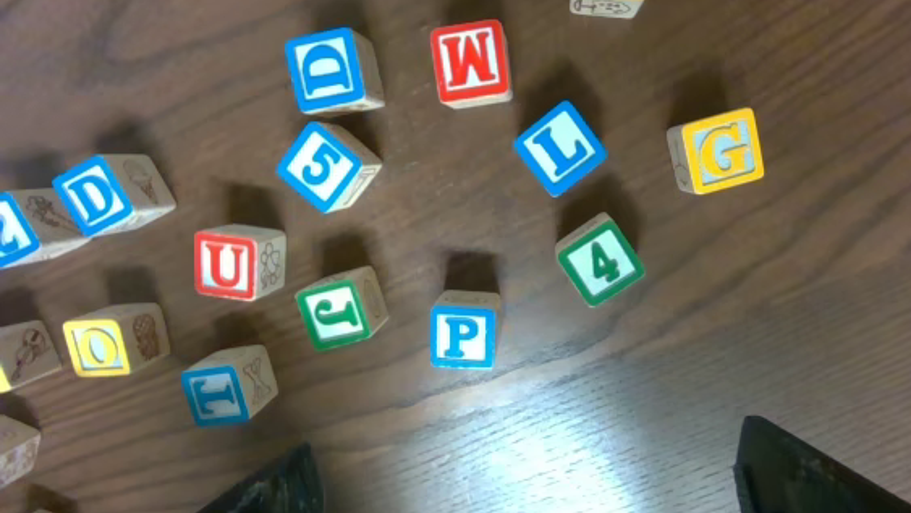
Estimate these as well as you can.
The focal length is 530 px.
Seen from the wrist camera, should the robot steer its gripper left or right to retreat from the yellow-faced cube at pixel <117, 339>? right
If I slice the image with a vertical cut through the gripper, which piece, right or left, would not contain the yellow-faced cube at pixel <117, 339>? right
